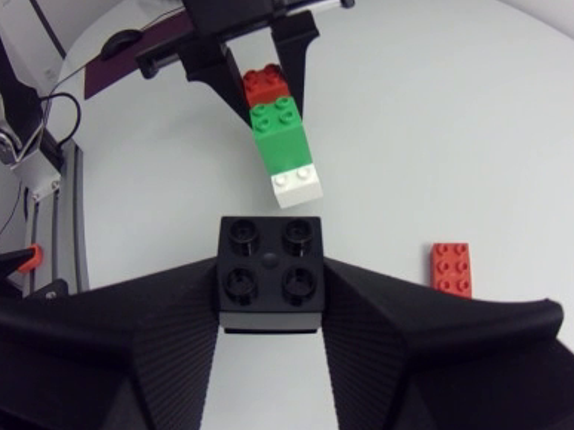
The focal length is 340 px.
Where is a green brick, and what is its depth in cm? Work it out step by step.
Position in the image: (279, 135)
Edge pixels: (270, 104), (290, 169)
Apparent size = √((290 - 270)² + (169 - 104)²) = 68 px
True size ≈ 4.6 cm
Distance = focal length · true size / apparent size = 340 · 4.6 / 68 = 23.0 cm
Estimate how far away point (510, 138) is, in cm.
31.7
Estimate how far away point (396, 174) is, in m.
0.329
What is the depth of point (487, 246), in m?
0.253
